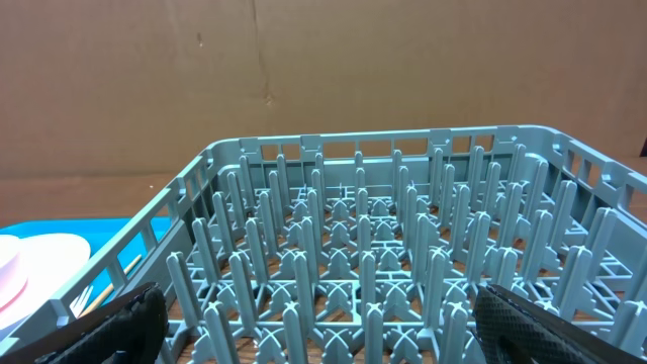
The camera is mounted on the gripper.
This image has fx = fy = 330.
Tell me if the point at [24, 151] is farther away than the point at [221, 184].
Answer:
yes
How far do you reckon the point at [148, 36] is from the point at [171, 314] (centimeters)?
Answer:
46.1 centimetres
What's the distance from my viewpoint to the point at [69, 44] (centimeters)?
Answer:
56.4 centimetres
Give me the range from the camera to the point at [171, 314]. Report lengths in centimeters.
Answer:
32.7 centimetres
